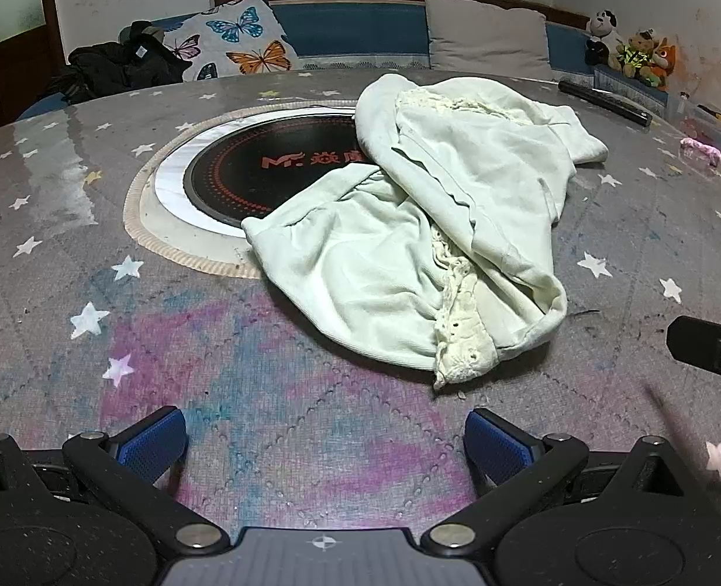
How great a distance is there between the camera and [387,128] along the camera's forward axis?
0.341 m

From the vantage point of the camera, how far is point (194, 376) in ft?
0.584

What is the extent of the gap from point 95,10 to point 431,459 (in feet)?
7.753

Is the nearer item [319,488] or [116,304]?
[319,488]

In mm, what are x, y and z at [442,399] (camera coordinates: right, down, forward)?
(34, 43, 172)

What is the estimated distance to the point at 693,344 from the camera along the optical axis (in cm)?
12.6

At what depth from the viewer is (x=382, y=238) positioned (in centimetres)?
25.5

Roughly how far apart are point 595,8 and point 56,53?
9.794ft

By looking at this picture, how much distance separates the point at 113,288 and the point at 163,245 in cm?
4.8

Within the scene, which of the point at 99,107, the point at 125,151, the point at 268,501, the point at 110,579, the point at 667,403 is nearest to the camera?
the point at 110,579

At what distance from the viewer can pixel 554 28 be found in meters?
1.709

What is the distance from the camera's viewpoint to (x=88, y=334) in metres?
0.195

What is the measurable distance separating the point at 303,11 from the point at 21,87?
1706mm

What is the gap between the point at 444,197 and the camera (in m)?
0.253

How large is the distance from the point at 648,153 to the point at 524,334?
465mm

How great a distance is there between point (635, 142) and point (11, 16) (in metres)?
2.938

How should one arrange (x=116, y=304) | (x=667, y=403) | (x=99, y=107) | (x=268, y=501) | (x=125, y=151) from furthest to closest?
(x=99, y=107) → (x=125, y=151) → (x=116, y=304) → (x=667, y=403) → (x=268, y=501)

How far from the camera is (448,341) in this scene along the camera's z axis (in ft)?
0.554

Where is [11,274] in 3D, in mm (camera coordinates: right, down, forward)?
(-245, -15, 232)

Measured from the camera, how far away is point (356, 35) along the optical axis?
169.9cm

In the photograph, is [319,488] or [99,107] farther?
[99,107]

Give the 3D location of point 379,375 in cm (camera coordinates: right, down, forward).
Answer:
(0.8, 3.5, 18.1)

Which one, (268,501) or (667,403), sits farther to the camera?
(667,403)
